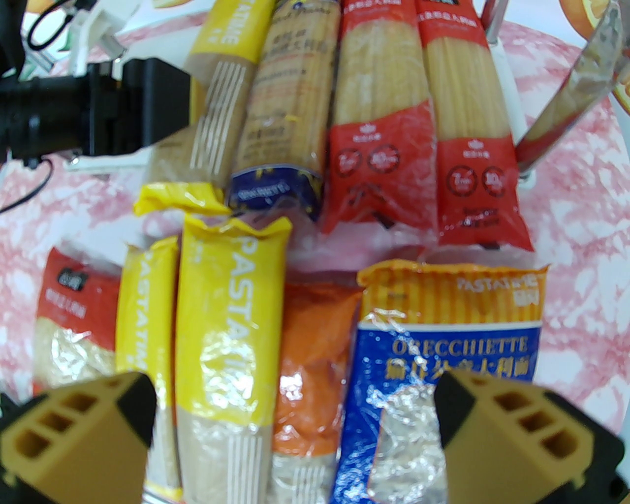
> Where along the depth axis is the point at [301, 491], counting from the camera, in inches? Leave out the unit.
8.6
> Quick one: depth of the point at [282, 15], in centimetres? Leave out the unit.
26.7
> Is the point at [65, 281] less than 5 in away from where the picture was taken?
no
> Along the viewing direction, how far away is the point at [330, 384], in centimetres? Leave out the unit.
23.3
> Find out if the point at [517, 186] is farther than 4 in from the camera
yes
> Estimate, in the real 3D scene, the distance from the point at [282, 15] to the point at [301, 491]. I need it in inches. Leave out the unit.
17.5
